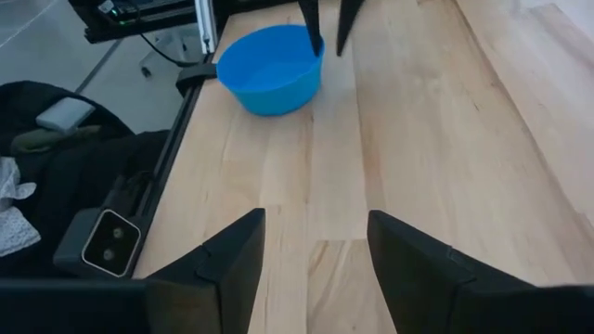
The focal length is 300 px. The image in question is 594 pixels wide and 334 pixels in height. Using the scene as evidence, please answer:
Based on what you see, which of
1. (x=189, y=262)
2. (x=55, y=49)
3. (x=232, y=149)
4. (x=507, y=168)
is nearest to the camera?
(x=189, y=262)

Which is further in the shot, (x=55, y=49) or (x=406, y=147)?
(x=55, y=49)

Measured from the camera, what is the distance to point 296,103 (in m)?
0.32

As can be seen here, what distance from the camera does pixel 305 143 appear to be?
29.8 centimetres

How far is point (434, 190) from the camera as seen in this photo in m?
0.24

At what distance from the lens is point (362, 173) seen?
0.26m

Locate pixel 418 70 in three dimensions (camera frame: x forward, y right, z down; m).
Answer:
(0.327, 0.135, -0.108)

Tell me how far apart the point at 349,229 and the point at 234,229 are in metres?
0.16

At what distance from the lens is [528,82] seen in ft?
0.93

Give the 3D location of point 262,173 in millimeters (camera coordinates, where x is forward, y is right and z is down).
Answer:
(287, -31, 5)

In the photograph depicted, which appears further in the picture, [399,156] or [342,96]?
[342,96]

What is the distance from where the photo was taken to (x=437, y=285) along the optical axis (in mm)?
64

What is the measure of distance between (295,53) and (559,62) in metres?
0.27

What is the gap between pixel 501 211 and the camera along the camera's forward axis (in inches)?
8.48

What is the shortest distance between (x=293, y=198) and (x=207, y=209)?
8.1 centimetres

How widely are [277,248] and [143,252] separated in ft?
0.40

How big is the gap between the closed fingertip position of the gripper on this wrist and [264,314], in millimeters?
134

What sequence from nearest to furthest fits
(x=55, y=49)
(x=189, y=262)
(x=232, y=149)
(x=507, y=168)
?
(x=189, y=262) → (x=507, y=168) → (x=232, y=149) → (x=55, y=49)

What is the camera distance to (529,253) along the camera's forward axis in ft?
0.64

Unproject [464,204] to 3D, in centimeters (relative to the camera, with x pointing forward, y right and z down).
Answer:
(22.5, 12.8, 2.7)

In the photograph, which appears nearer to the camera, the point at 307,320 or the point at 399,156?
the point at 307,320

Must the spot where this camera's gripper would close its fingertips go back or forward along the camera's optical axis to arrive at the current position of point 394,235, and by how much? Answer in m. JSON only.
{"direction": "back", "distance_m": 0.026}

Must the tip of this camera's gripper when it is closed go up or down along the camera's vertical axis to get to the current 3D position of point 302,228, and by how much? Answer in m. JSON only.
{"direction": "down", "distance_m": 0.030}

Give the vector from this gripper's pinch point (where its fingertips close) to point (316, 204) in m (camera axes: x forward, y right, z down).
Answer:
(0.144, 0.008, 0.011)

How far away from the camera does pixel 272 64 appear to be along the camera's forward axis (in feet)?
1.24

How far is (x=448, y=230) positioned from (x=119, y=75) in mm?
2580

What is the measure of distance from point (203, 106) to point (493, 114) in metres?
0.31
